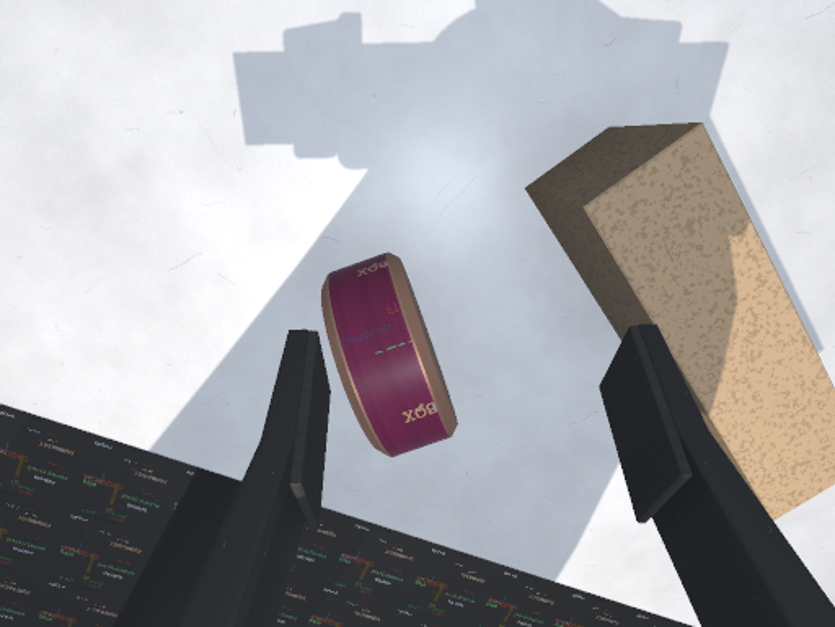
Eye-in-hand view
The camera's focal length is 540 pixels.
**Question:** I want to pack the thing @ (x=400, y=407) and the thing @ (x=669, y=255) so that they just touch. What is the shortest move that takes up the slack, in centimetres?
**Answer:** about 6.8 cm

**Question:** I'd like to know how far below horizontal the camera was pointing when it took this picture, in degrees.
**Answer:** about 72 degrees

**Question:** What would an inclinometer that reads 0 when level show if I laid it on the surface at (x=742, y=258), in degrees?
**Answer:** about 0 degrees

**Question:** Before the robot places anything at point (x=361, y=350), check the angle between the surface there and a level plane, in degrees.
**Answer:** about 28 degrees

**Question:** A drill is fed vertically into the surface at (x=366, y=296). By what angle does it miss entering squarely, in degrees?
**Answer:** about 56 degrees

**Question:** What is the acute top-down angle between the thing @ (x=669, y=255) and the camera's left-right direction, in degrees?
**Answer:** about 54 degrees

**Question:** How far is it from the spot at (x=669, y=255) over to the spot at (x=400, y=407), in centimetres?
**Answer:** about 11.3 cm

